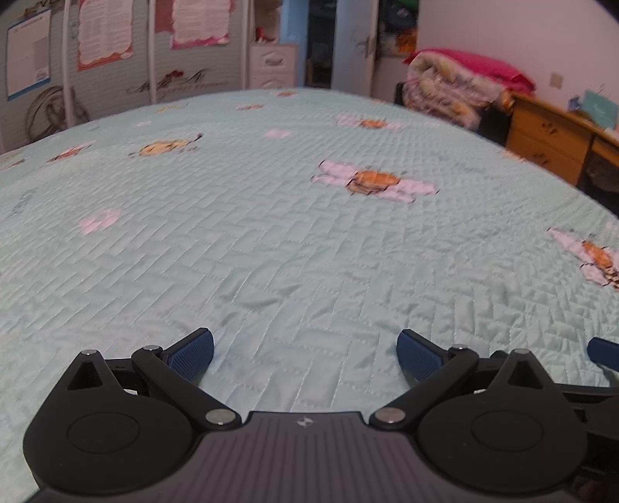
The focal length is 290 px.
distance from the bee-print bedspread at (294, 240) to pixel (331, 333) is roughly 3.7 inches
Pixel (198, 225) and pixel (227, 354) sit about 5.4 inches from each other.
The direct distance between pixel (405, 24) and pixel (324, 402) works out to 115.8 inches.
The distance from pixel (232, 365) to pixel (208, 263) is 3.4 inches.
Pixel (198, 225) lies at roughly 9.3 inches from the camera.
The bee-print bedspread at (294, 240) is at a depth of 8.9 inches.
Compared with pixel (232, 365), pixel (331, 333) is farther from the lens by 0.9 inches.
